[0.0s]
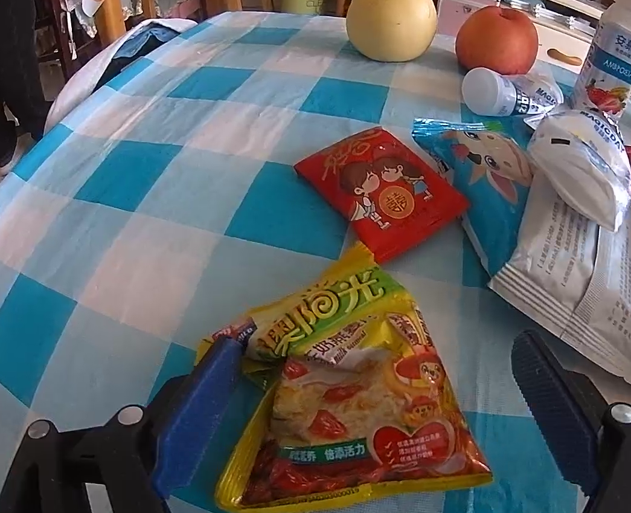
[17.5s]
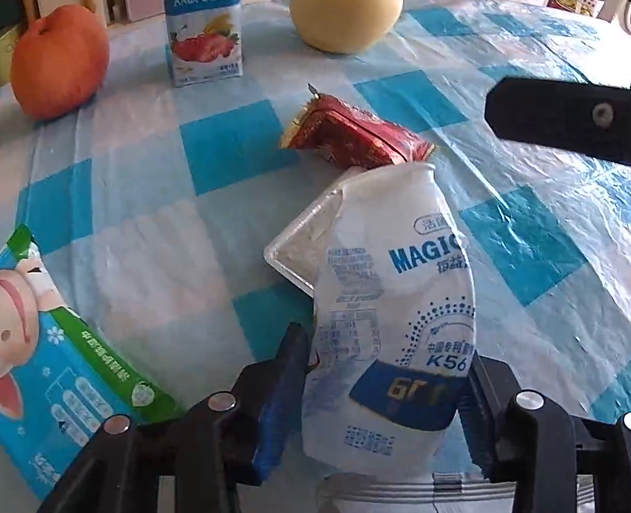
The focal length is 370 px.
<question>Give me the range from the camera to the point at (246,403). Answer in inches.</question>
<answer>Roughly 3.1 inches</answer>
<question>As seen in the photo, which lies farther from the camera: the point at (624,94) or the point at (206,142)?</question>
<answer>The point at (206,142)</answer>
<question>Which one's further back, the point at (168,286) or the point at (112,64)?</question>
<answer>The point at (112,64)</answer>
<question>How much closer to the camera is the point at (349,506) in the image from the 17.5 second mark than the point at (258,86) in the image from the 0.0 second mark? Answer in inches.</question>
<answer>6.7 inches</answer>
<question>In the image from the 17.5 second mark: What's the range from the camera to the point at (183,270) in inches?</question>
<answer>Roughly 5.9 inches</answer>
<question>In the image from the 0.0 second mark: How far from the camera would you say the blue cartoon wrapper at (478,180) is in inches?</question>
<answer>Roughly 6.2 inches</answer>
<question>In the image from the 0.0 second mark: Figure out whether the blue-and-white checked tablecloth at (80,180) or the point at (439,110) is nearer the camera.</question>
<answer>The blue-and-white checked tablecloth at (80,180)</answer>
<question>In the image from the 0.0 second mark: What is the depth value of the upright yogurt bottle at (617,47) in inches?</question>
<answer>Roughly 7.5 inches</answer>
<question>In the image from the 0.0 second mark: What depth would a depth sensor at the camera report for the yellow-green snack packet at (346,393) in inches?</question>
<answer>Roughly 4.2 inches</answer>
